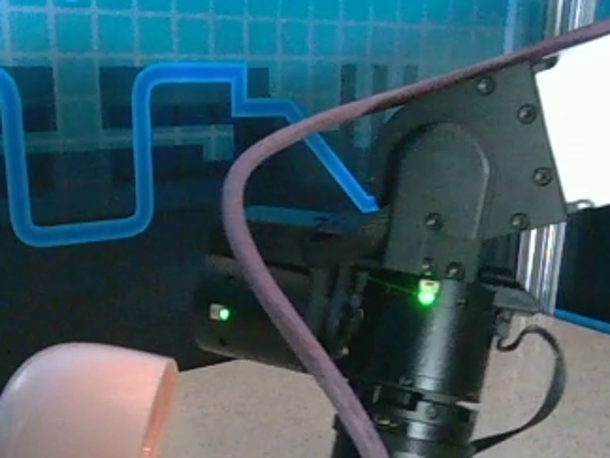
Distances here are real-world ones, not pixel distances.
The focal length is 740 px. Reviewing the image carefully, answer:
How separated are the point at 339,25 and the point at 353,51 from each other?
3.1 cm

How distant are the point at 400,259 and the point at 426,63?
614 millimetres

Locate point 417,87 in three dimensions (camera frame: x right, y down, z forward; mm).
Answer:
(42, -53, 294)

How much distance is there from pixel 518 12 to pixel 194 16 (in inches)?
16.89

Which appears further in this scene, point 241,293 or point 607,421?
point 607,421

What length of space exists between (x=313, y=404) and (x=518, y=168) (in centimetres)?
42.5

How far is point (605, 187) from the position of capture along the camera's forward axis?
0.268 m

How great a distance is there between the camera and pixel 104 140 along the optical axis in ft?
2.114

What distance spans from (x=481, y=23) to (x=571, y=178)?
66.6cm

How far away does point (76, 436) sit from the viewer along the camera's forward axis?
6.3 centimetres

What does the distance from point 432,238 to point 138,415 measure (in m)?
0.219

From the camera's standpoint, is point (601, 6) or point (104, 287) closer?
point (104, 287)

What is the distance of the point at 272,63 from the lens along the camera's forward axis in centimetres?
73.6

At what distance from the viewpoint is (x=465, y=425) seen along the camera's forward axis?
300 millimetres

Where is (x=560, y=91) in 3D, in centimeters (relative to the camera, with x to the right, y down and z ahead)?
(8.6, -4.6, 26.7)

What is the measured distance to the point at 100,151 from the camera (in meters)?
0.643

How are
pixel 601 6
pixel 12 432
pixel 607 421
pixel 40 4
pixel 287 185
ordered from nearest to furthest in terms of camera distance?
pixel 12 432 < pixel 40 4 < pixel 607 421 < pixel 287 185 < pixel 601 6

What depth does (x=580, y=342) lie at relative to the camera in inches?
33.27

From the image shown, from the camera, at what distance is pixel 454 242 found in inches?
10.77

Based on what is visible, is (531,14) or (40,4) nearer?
(40,4)

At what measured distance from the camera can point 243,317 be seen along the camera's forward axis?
1.032 feet

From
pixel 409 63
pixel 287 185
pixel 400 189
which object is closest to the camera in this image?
pixel 400 189

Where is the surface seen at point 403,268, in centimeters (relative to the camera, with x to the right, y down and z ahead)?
(3.6, 1.5, 27.9)
